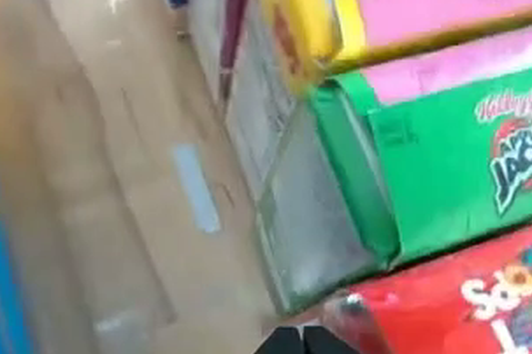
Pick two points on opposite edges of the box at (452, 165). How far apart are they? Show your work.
Actual span ≈ 3.8 cm
Endpoints: (413, 58), (479, 235)
Span in pixels = √((479 - 413)² + (235 - 58)²) = 189 px
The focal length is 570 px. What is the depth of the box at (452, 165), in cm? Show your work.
Depth = focal length × actual span / span in pixels = 570 × 3.8 / 189 = 11.5 cm
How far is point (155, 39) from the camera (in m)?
0.25
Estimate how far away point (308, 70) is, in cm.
12.4
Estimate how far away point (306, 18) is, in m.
0.12
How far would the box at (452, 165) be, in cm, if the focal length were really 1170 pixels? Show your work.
Depth = focal length × actual span / span in pixels = 1170 × 3.8 / 189 = 23.5 cm
